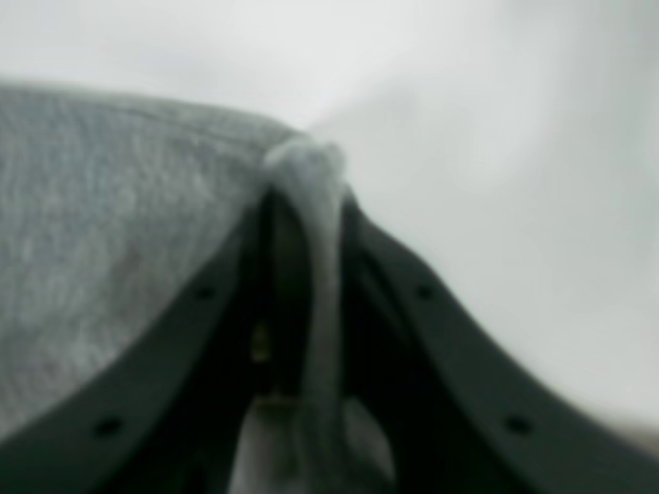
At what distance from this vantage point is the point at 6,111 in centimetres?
12.5

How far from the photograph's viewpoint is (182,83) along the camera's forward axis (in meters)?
0.123

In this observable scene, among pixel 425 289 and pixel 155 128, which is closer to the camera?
pixel 425 289

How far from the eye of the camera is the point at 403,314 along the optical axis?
0.262ft

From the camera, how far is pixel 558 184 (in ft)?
0.332

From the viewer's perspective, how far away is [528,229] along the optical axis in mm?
102

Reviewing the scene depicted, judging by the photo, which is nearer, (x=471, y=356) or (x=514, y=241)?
(x=471, y=356)

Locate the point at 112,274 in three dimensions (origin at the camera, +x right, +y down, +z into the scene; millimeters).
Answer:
(-55, 7, 126)

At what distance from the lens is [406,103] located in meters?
0.109

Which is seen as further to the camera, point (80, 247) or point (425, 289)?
point (80, 247)

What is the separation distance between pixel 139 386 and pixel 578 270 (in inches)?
3.24

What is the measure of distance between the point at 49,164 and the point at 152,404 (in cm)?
9.1

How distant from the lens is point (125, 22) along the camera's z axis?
0.127 meters

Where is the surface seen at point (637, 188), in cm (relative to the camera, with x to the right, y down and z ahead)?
(5.9, -1.1, 9.8)

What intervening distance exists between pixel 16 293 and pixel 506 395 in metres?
0.122

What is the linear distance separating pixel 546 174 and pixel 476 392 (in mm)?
56

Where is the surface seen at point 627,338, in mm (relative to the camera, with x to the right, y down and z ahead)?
(57, 17, 97)

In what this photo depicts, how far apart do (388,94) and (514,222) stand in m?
0.038

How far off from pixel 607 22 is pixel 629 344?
0.206 feet

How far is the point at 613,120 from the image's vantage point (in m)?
0.099

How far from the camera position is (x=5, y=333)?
130 millimetres
